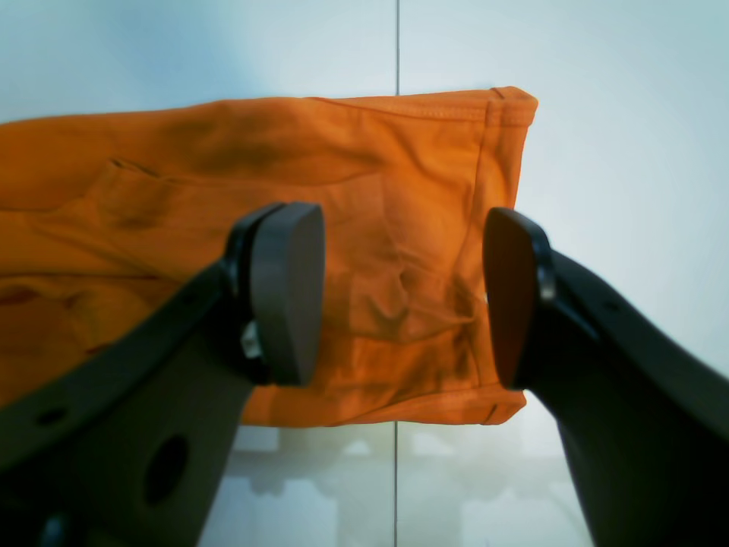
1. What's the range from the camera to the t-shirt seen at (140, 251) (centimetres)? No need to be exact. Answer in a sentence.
Seen from the camera, the t-shirt seen at (140, 251) lies at a depth of 20 cm.
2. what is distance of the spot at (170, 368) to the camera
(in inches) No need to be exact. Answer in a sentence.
The distance between the lens and the spot at (170, 368) is 3 in.
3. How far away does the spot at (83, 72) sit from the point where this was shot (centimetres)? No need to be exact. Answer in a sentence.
In camera coordinates, the spot at (83, 72) has a depth of 21 cm.
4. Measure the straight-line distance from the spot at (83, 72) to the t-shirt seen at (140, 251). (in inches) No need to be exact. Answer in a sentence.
The straight-line distance between the spot at (83, 72) and the t-shirt seen at (140, 251) is 4 in.
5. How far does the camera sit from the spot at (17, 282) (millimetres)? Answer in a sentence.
The distance from the camera to the spot at (17, 282) is 207 mm.
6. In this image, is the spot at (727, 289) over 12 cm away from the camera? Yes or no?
Yes
